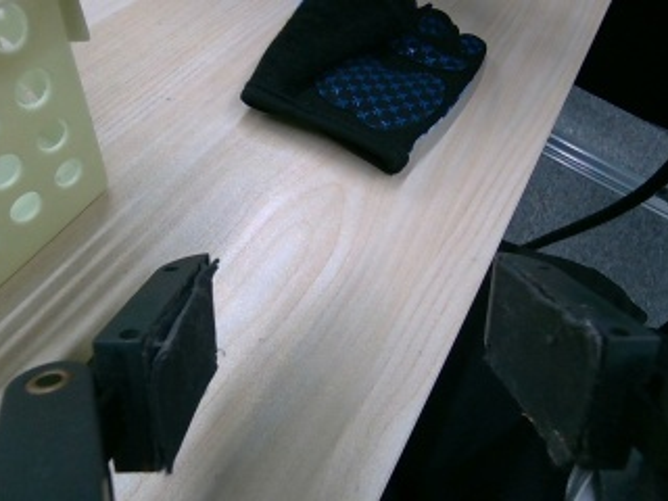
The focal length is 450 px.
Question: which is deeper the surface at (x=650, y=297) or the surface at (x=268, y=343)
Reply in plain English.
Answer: That's the surface at (x=650, y=297).

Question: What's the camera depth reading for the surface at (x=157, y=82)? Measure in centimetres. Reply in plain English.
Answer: The surface at (x=157, y=82) sits about 18.0 centimeters away.

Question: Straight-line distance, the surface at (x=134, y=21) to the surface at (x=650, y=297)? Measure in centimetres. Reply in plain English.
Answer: roughly 120.5 centimeters

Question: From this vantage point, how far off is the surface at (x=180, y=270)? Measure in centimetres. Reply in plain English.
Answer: Around 8.8 centimeters.

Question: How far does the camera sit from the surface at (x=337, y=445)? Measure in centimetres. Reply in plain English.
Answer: Depth: 12.7 centimeters.

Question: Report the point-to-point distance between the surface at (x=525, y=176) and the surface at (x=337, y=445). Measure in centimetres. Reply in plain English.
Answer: Estimated: 13.6 centimeters.

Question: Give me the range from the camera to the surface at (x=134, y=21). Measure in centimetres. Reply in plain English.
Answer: I'd say 19.5 centimeters.

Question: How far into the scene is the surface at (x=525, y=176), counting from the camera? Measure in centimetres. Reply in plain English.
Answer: Its depth is about 19.5 centimeters.

